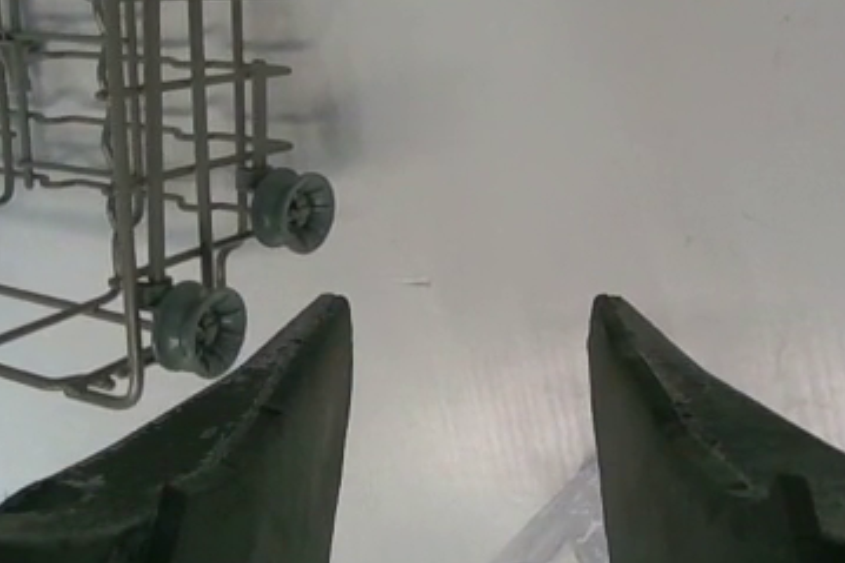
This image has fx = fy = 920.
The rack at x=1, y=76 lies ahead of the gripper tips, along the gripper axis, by 230 millimeters.
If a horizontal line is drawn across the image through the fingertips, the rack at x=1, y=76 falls above it.
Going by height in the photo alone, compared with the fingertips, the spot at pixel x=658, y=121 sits higher.
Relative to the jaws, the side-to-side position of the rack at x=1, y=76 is 221 millimeters to the left.
